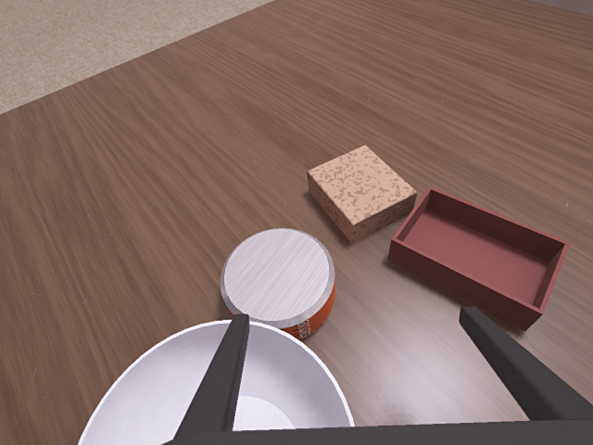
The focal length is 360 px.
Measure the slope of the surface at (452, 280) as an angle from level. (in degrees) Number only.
90
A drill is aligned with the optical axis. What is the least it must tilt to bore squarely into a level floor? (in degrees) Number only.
39
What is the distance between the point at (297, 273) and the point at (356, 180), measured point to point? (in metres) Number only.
0.110
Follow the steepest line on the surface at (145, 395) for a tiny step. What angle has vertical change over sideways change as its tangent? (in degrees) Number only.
67
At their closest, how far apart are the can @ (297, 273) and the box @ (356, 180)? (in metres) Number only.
0.032
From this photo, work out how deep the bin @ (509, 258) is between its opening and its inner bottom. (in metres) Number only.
0.026
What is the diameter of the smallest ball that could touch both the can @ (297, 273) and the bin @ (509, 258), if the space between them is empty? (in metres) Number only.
0.049
